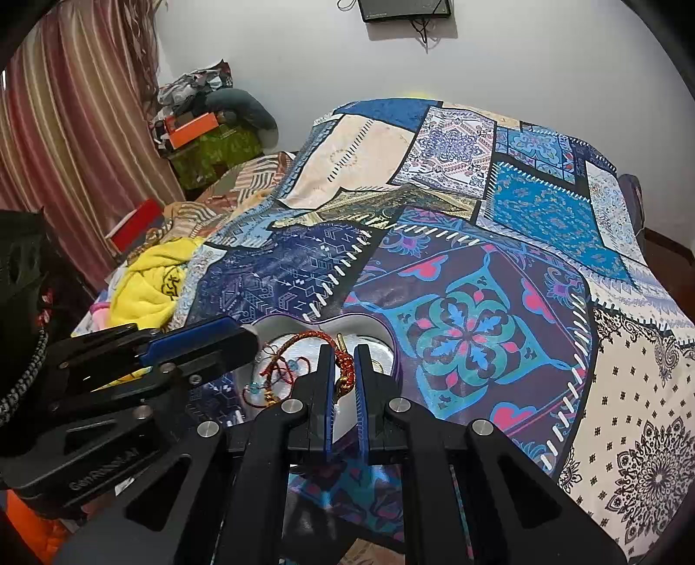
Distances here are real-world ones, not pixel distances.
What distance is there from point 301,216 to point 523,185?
1.317ft

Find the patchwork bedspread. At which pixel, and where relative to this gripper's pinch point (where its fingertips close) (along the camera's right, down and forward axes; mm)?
[500,260], offset (131, -59, 62)

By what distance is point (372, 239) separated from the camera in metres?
0.24

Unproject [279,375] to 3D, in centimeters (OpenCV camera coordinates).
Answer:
(-3.6, 5.4, 15.5)

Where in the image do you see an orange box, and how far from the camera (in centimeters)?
[191,125], 108.2 centimeters

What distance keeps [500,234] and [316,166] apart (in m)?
0.36

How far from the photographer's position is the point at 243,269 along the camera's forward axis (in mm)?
264

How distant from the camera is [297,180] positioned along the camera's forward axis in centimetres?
46.5

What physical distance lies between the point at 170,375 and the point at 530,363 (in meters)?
0.20

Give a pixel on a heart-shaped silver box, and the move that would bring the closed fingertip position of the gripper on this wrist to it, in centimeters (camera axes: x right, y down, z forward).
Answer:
[369,324], offset (1.7, -1.5, 2.7)

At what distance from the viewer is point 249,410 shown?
5.32 inches

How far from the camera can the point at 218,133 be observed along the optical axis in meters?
1.22

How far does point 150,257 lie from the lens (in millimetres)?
405

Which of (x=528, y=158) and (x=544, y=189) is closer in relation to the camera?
(x=544, y=189)

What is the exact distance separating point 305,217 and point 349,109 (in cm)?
40.1

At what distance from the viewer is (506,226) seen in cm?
26.5

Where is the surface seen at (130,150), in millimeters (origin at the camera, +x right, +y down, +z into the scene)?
(-1326, -872, 1144)

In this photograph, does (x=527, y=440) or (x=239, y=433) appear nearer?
(x=239, y=433)

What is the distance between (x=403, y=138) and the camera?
49.6cm

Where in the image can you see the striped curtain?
[65, 130]

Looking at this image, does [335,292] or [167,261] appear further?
[167,261]

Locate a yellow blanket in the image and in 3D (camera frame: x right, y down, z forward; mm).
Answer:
[152, 277], at (-332, -17, 396)
